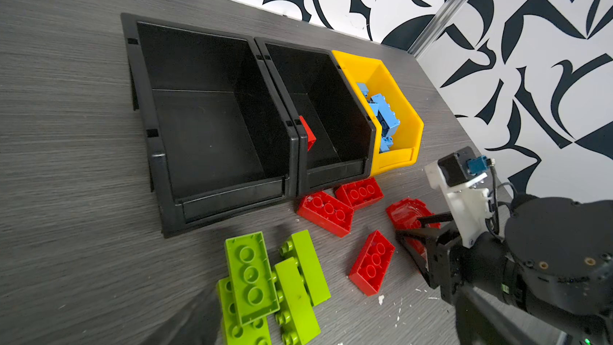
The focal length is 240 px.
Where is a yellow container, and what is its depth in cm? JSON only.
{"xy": [363, 69], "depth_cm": 42.6}
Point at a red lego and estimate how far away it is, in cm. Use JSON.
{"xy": [370, 267], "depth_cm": 27.8}
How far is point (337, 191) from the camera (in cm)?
31.7
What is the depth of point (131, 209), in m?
0.21
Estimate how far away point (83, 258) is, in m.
0.18
